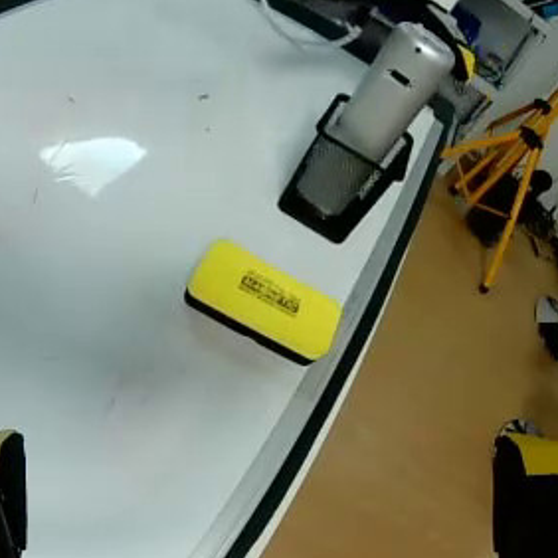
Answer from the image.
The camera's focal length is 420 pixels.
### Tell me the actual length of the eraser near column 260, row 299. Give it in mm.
111

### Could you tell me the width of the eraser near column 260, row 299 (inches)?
2.2

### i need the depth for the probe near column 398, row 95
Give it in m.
0.280

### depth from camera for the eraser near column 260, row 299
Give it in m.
0.294

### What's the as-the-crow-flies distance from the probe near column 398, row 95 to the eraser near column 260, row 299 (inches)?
7.2

